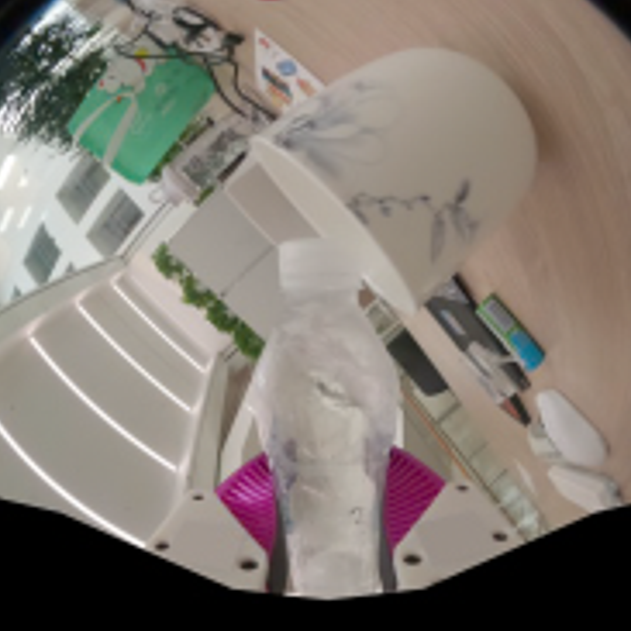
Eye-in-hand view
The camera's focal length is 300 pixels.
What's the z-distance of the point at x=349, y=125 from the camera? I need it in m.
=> Around 0.062m
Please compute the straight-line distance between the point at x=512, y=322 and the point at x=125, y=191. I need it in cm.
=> Around 724.1cm
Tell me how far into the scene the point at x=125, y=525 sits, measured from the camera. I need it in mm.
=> Around 2771mm
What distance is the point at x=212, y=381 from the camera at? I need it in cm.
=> Around 734.3cm
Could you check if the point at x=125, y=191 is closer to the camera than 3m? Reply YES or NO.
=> NO
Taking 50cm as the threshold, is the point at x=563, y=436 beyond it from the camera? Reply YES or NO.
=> NO
